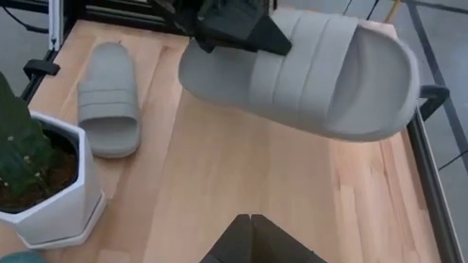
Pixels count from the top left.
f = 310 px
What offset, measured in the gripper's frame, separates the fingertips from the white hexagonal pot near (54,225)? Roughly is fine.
8 inches to the left, 5 inches down, 9 inches forward
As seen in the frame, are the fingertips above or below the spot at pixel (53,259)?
above
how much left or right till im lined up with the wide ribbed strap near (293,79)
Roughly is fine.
2 inches to the right
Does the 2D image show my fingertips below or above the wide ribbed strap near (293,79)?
below
